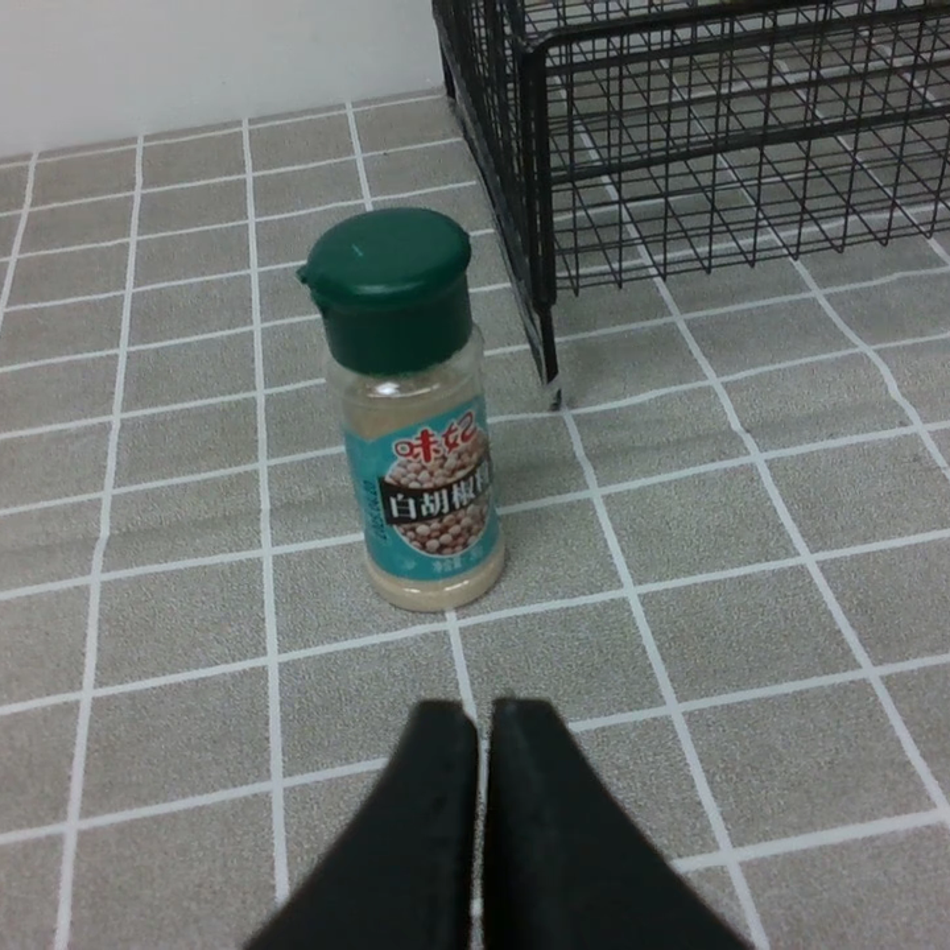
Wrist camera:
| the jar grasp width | 3.4 centimetres |
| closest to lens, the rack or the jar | the jar |
